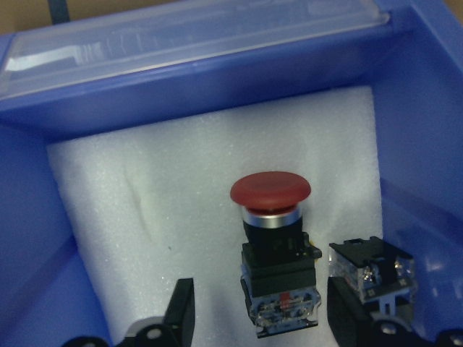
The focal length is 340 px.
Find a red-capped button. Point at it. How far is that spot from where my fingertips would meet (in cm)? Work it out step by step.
Where the fingertips would meet: pixel (259, 294), depth: about 16.0 cm
Red-capped button: pixel (270, 191), depth: about 15.2 cm
Forward = object depth - fingertip depth = 15.2 - 16.0 = -0.8 cm
Right of the fingertips: about 0.5 cm
Down from the fingertips: about -5.0 cm
Total distance = sqrt(forward^2 + right^2 + down^2) = sqrt((-0.8)^2 + 0.5^2 + (-5.0)^2) = 5.1 cm
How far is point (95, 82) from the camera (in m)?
0.127
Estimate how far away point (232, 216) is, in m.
0.182
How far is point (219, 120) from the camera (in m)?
0.169
